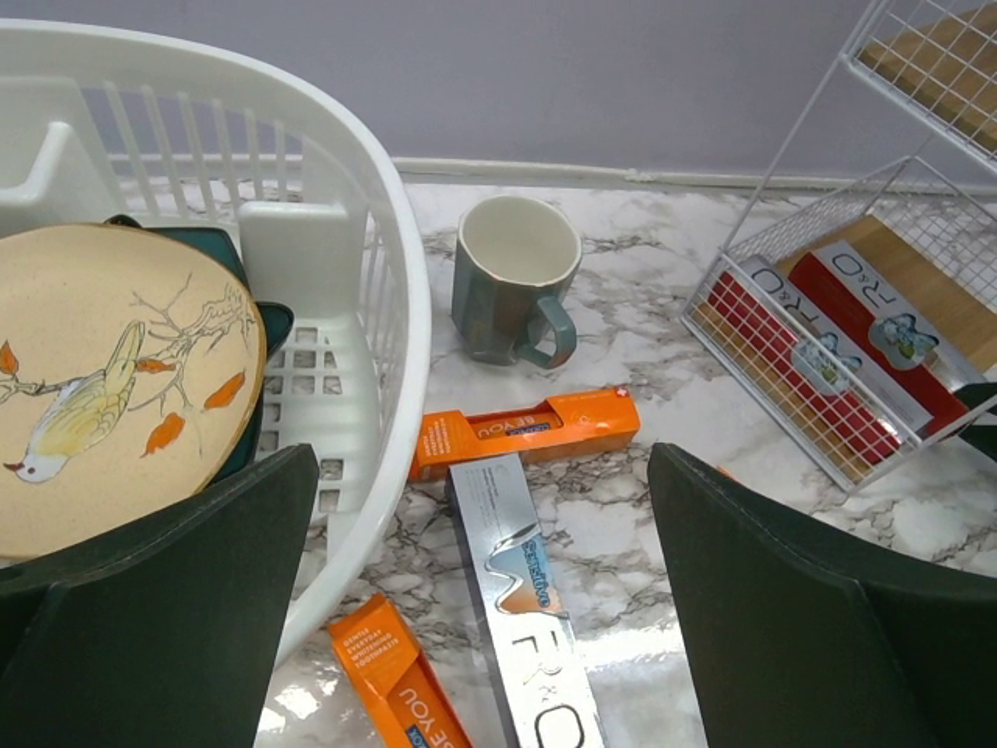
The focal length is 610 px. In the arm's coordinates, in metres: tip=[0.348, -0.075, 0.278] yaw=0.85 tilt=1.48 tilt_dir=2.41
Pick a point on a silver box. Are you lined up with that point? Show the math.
Silver box: at (522, 608)
Spot straight below the gripper: (421, 653)
Offset right in the image ≈ 0.055 m
Offset up in the image ≈ 0.023 m
Image right, in the arm's axes = (cos(yaw), sin(yaw)) = (cos(0.85), sin(0.85)) = (0.660, 0.751)
Image up, in the arm's axes = (-sin(yaw), cos(yaw)) = (-0.751, 0.660)
Move = offset right × image right + offset up × image up = 0.055 × (0.660, 0.751) + 0.023 × (-0.751, 0.660) = (0.019, 0.056) m
Target = tip + move = (0.348, -0.075) + (0.019, 0.056) = (0.367, -0.019) m
Distance to move = √(0.019² + 0.056²) = 0.059 m
Lined up (within 0.02 m)? 0.059 ≥ 0.02, so no
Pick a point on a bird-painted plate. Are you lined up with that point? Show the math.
Bird-painted plate: at (109, 374)
Spot straight below the gripper: (421, 653)
Offset right in the image ≈ -0.192 m
Offset up in the image ≈ 0.132 m
Image right, in the arm's axes = (cos(yaw), sin(yaw)) = (cos(0.85), sin(0.85)) = (0.660, 0.751)
Image up, in the arm's axes = (-sin(yaw), cos(yaw)) = (-0.751, 0.660)
Move = offset right × image right + offset up × image up = -0.192 × (0.660, 0.751) + 0.132 × (-0.751, 0.660) = (-0.226, -0.057) m
Target = tip + move = (0.348, -0.075) + (-0.226, -0.057) = (0.122, -0.132) m
Distance to move = √((-0.226)² + (-0.057)²) = 0.233 m
Lined up (within 0.02 m)? 0.233 ≥ 0.02, so no
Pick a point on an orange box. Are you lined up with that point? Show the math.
Orange box: at (530, 429)
Spot straight below the gripper: (421, 653)
Offset right in the image ≈ 0.063 m
Offset up in the image ≈ 0.143 m
Image right, in the arm's axes = (cos(yaw), sin(yaw)) = (cos(0.85), sin(0.85)) = (0.660, 0.751)
Image up, in the arm's axes = (-sin(yaw), cos(yaw)) = (-0.751, 0.660)
Move = offset right × image right + offset up × image up = 0.063 × (0.660, 0.751) + 0.143 × (-0.751, 0.660) = (-0.066, 0.142) m
Target = tip + move = (0.348, -0.075) + (-0.066, 0.142) = (0.282, 0.067) m
Distance to move = √((-0.066)² + 0.142²) = 0.157 m
Lined up (within 0.02 m)? 0.157 ≥ 0.02, so no
